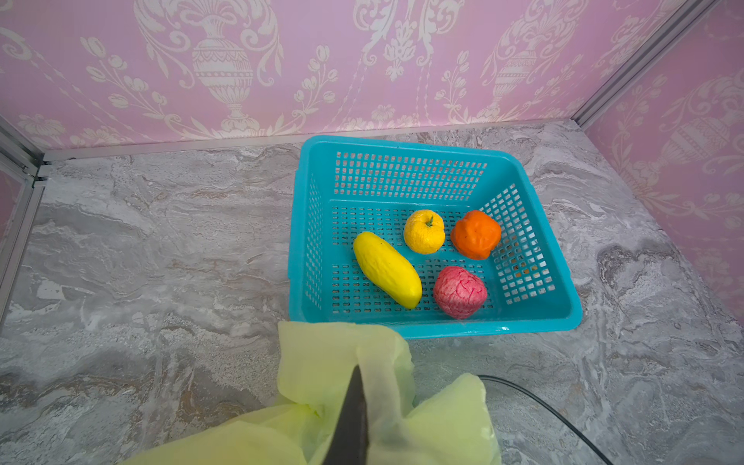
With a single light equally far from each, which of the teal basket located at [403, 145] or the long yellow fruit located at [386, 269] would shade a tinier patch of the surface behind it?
the long yellow fruit
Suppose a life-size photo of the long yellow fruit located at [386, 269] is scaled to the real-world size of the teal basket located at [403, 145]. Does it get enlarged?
yes
